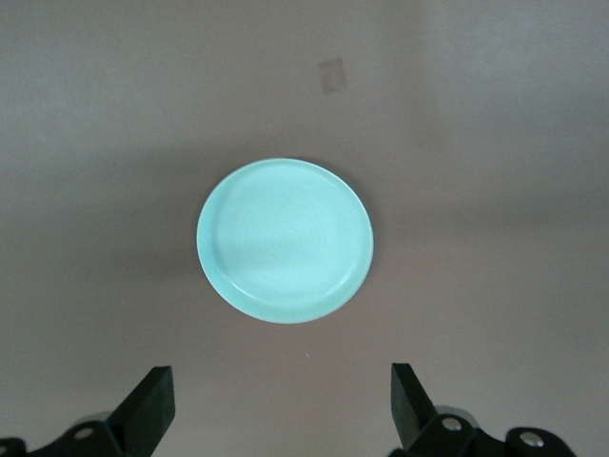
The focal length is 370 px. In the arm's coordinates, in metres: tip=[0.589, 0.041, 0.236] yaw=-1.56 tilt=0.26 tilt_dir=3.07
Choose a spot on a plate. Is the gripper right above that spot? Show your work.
Plate: pixel (284, 228)
Going straight down, the gripper lands at: (302, 213)
Offset right in the picture ≈ -0.020 m
Offset up in the picture ≈ -0.017 m
Picture right, in the arm's axes = (cos(yaw), sin(yaw)) = (cos(-1.56), sin(-1.56)) = (0.011, -1.000)
Picture up, in the arm's axes = (-sin(yaw), cos(yaw)) = (1.000, 0.011)
Move = offset right × picture right + offset up × picture up = -0.020 × (0.011, -1.000) + (-0.017) × (1.000, 0.011) = (-0.017, 0.020) m
Goal = tip + move = (0.589, 0.041) + (-0.017, 0.020) = (0.572, 0.061) m
Length of the move = √((-0.017)² + 0.020²) = 0.026 m
Lined up (within 0.02 m)? 0.026 ≥ 0.02, so no
